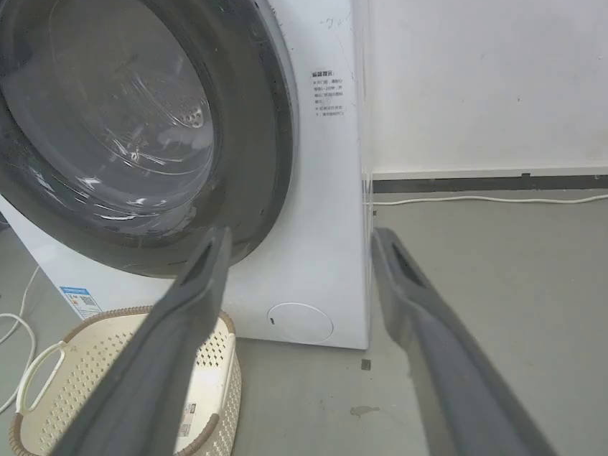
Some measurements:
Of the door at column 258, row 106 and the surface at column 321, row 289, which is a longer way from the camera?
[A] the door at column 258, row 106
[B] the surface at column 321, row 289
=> [B]
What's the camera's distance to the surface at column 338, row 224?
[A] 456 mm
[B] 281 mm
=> [A]
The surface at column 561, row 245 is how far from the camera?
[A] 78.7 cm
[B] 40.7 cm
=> [A]
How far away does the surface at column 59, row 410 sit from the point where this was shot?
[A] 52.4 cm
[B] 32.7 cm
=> [A]
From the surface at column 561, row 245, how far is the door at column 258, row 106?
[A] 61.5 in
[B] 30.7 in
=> [B]
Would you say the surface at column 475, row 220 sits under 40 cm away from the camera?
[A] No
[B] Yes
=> [A]
